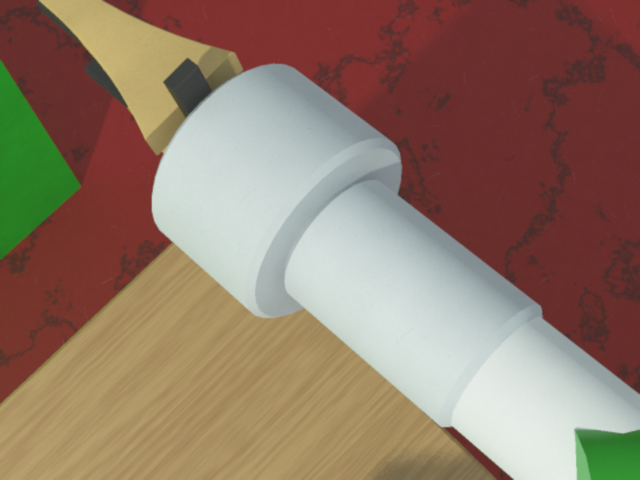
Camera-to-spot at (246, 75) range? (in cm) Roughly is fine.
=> 38 cm
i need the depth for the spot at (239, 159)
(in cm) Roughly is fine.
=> 37 cm
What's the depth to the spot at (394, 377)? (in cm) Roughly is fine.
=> 36 cm
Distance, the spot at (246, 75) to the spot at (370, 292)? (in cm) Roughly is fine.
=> 9 cm
